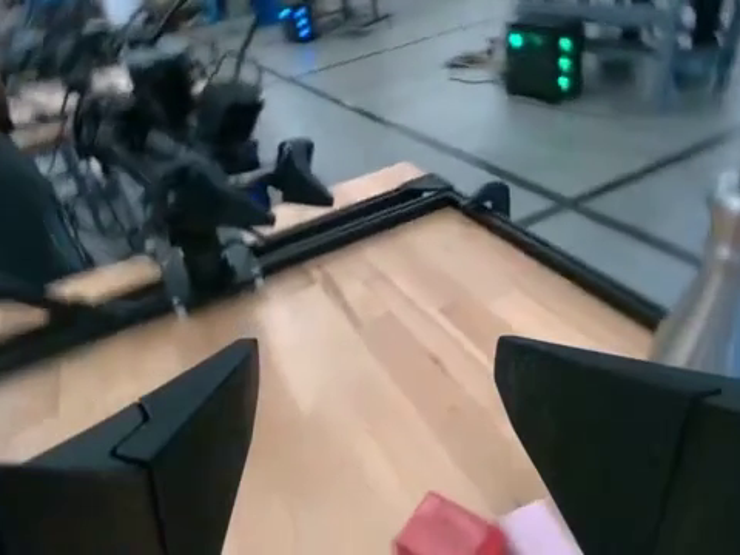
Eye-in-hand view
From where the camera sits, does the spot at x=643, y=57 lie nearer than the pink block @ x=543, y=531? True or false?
false
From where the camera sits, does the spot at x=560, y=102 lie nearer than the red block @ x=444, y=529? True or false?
false
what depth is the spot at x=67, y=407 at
525 millimetres
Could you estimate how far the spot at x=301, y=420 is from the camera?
474 millimetres
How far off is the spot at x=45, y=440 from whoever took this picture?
492 millimetres
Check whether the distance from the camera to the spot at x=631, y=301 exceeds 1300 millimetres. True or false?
false
